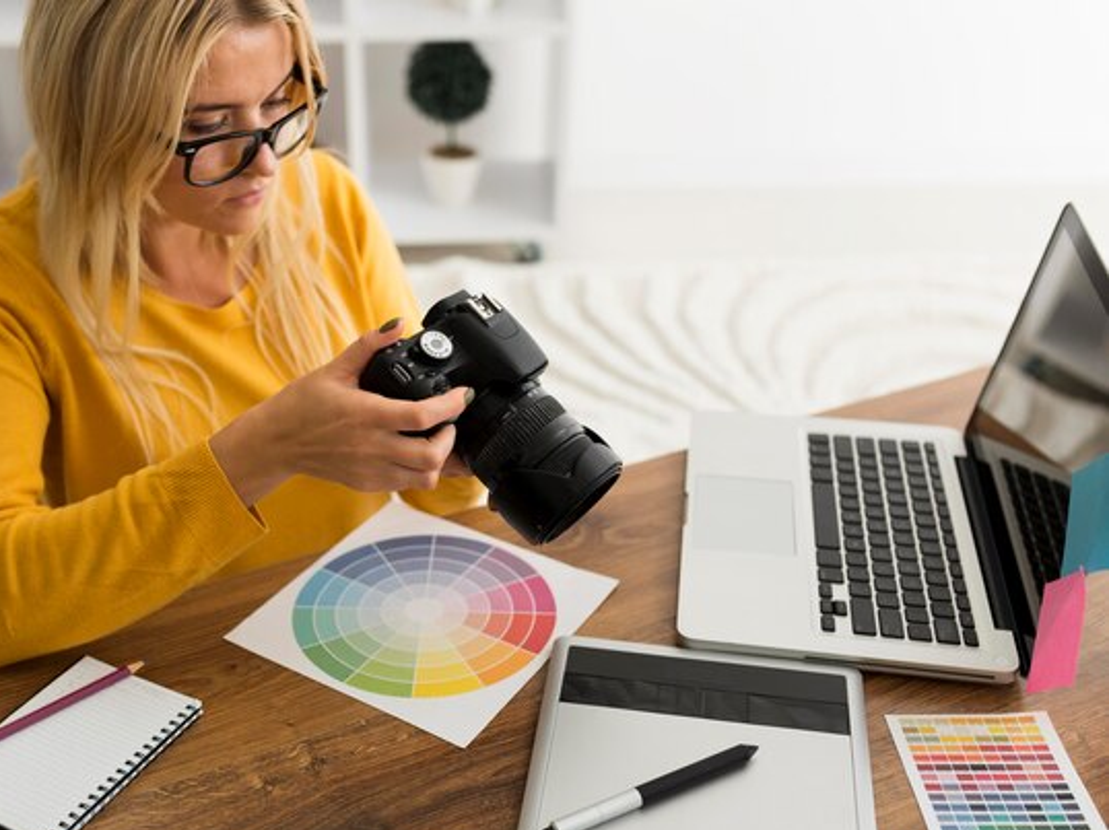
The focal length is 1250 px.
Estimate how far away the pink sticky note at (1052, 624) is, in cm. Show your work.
Edges: (1073, 571), (1049, 691)
True size ~ 8.5 cm
Size in the image = sqrt((1073 - 1049)**2 + (691 - 571)**2) = 122 px
Depth = focal length * true size / size in the image = 1250 * 8.5 / 122 = 87.1 cm
